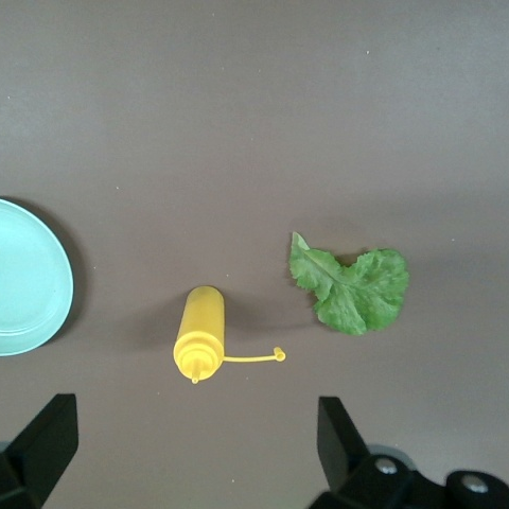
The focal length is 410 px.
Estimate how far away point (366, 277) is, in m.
0.50
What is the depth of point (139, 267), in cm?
50.4
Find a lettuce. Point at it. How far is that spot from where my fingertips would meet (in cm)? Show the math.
Where the fingertips would meet: pixel (201, 405), depth ≈ 16.4 cm
Lettuce: pixel (351, 286), depth ≈ 50.0 cm
Ahead = object depth - fingertip depth = 50.0 - 16.4 = 33.6 cm
Right of the fingertips ≈ 16.1 cm
Down from the fingertips ≈ -2.3 cm
Distance = sqrt(ahead^2 + right^2 + down^2) = sqrt(33.6^2 + 16.1^2 + (-2.3)^2) = 37.3 cm
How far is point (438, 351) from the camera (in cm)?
54.3
